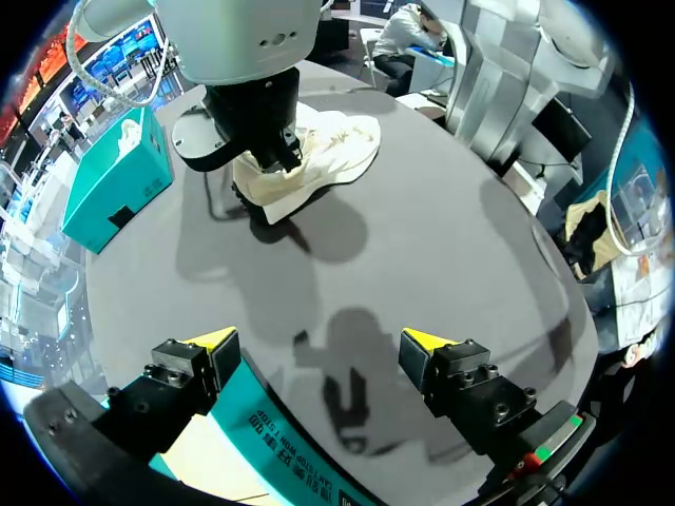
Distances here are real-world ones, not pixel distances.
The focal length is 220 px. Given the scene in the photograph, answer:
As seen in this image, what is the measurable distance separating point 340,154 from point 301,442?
16.18 inches

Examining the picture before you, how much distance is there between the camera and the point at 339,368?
0.262 m

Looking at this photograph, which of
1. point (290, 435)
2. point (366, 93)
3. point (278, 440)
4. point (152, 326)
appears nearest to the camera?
point (278, 440)

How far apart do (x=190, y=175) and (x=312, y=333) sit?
16.41 inches

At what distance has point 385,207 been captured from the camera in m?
0.353

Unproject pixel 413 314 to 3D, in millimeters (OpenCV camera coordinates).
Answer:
(116, 86, 286)

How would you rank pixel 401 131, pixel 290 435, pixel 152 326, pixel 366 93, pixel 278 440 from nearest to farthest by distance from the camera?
pixel 278 440
pixel 290 435
pixel 152 326
pixel 401 131
pixel 366 93

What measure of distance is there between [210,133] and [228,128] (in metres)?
0.021

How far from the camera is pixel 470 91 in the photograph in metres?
0.500

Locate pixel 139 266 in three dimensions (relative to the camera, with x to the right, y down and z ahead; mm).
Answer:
(-377, 27, 321)

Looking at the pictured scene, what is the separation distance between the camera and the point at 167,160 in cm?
42.0

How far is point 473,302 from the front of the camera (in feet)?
0.942

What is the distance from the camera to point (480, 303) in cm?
28.5

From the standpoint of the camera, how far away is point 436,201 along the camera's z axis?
0.356 meters

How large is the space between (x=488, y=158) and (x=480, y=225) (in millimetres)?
566

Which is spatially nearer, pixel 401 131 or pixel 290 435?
pixel 290 435

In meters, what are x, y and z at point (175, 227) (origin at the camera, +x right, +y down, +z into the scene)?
(-0.296, -0.048, 0.352)

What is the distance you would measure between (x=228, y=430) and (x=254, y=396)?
0.281ft

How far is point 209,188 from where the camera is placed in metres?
0.384

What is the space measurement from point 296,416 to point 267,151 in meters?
0.318

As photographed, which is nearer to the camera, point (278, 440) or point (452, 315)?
point (278, 440)

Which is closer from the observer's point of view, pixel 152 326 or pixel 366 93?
pixel 152 326

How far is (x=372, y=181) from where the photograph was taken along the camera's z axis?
374mm
